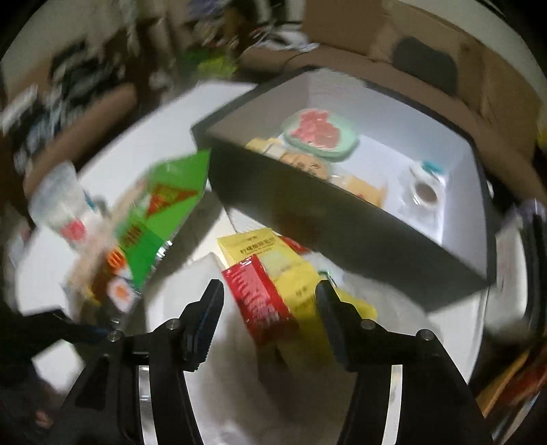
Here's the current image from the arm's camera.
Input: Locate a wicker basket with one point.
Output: No wicker basket visible.
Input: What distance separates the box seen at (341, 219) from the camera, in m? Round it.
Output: 0.15
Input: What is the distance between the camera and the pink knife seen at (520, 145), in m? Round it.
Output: No pink knife in this image.
